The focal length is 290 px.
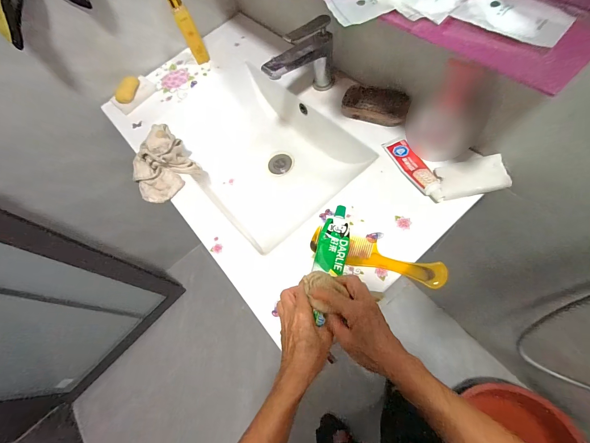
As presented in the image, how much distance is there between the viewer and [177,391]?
122.0cm

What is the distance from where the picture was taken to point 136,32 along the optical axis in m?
0.722

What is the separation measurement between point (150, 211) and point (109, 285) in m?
0.337

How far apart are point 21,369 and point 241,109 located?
1149 mm

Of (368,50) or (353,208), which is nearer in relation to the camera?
(353,208)

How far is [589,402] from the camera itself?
84.8 cm

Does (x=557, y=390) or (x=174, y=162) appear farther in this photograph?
(x=557, y=390)

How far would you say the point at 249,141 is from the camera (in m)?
0.746

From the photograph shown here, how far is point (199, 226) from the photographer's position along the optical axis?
53.9 cm

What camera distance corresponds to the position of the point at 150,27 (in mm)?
734

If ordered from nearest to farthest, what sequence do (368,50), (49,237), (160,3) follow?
(368,50) → (160,3) → (49,237)

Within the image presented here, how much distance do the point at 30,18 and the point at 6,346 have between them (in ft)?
3.199

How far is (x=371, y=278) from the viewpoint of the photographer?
442 millimetres

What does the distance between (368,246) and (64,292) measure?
1.133 m

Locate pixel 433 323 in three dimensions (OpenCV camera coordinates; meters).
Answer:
(0.578, 0.426, 1.195)

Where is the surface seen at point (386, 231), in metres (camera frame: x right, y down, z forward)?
(0.151, 0.016, 0.469)

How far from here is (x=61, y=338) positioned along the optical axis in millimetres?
1076

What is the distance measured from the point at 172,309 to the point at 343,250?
1142 mm

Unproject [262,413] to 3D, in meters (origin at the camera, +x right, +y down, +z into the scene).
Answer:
(-0.036, 0.217, 0.325)

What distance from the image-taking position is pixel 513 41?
29.1cm

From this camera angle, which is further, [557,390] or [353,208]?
[557,390]

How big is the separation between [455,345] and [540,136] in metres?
0.970

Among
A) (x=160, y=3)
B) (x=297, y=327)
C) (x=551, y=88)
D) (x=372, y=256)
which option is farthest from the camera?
(x=160, y=3)
